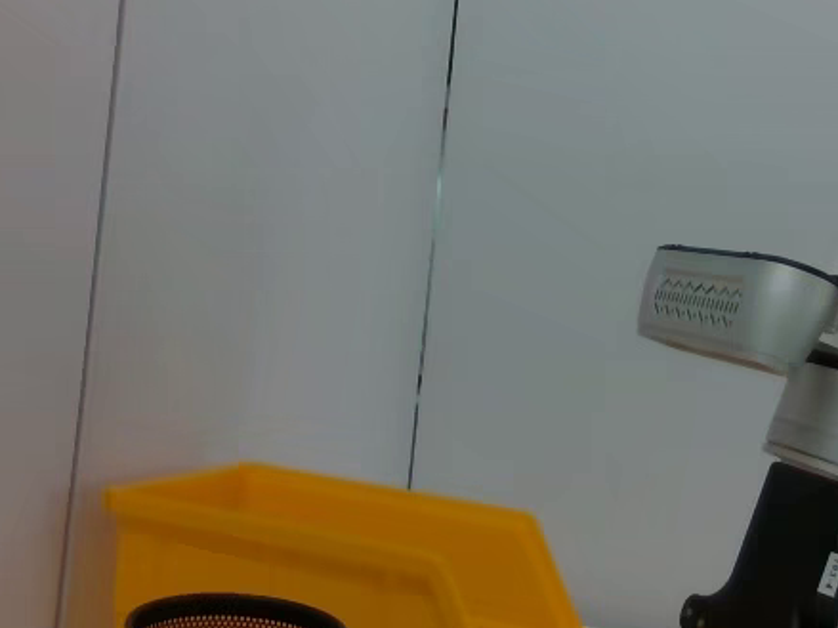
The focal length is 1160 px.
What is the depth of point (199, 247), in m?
0.702
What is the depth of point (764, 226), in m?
0.864
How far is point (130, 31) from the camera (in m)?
0.635
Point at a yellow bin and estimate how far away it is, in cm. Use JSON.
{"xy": [447, 594], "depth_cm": 50.5}
